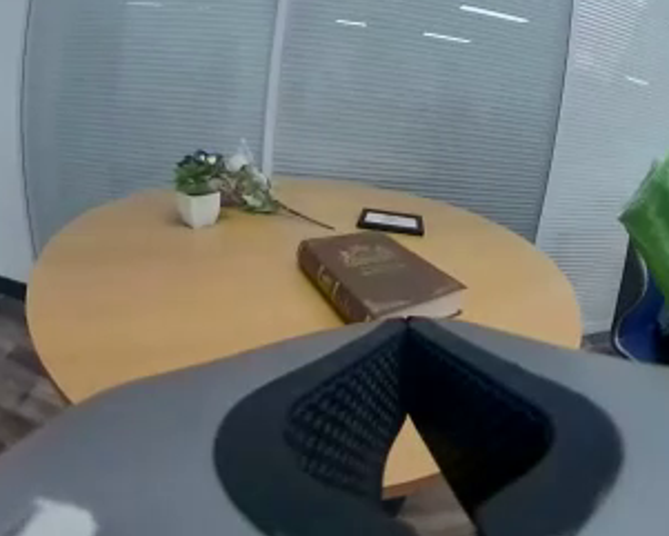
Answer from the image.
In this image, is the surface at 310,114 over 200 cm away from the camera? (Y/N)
N
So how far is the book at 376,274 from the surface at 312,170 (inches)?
Looks like 29.7 in.
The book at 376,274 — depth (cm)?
The camera is 47.0 cm from the book at 376,274.
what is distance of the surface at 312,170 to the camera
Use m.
1.128 m from the camera.
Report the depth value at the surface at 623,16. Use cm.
Around 77.8 cm.
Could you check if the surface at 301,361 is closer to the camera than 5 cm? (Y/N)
N
